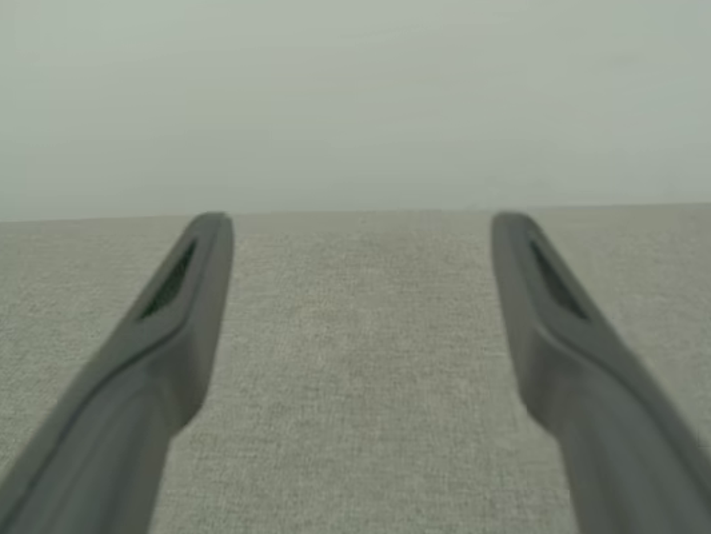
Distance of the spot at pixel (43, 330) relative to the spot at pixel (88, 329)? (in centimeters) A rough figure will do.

3 cm

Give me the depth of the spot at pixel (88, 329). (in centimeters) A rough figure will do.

37 cm

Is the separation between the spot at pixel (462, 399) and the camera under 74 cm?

yep

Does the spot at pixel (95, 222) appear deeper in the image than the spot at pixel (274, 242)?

yep

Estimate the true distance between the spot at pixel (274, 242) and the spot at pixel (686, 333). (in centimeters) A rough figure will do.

26 cm

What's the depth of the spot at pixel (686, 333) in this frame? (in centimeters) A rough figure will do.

34 cm

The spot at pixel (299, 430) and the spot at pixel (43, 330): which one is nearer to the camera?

the spot at pixel (299, 430)

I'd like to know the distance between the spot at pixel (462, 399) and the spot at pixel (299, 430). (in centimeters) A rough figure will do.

7 cm

